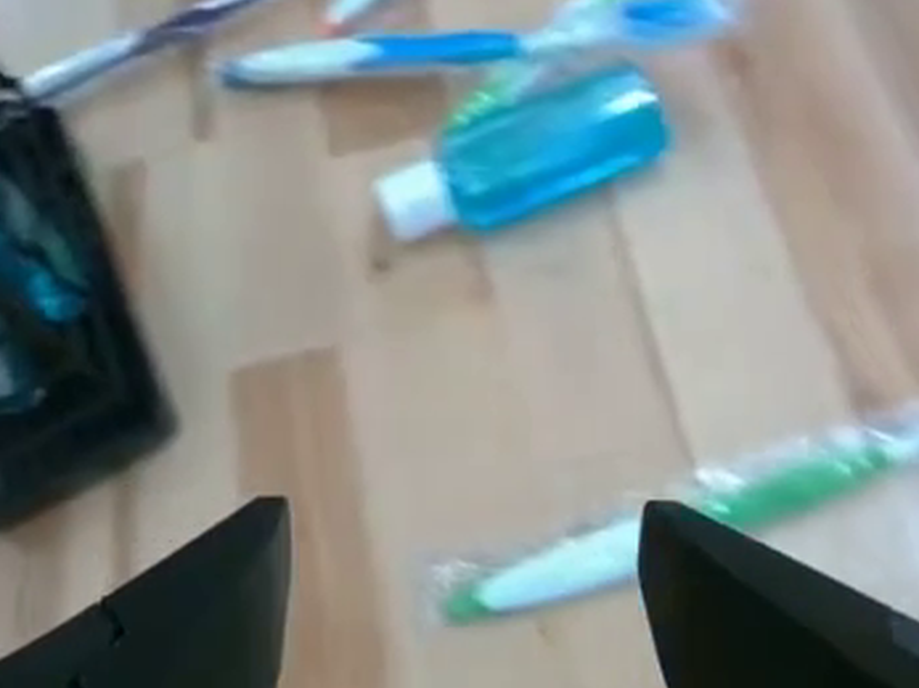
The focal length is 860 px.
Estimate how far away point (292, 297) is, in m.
0.29
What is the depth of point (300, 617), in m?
0.25
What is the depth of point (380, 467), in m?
0.26
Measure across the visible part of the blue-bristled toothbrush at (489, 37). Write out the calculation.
Real size ~ 18.3 cm
Endpoints: (224, 65), (738, 11)
Size in the image = sqrt((738 - 224)**2 + (65 - 11)**2) = 517 px
